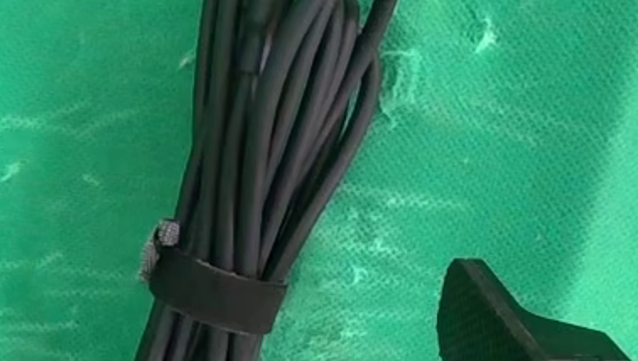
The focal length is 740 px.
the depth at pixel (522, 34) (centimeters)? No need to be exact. 17 cm
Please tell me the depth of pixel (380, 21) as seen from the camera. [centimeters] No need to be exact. 15 cm
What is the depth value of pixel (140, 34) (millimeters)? 160 mm
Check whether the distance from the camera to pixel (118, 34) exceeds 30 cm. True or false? false
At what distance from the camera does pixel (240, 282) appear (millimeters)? 142 mm
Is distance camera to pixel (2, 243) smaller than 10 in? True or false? true
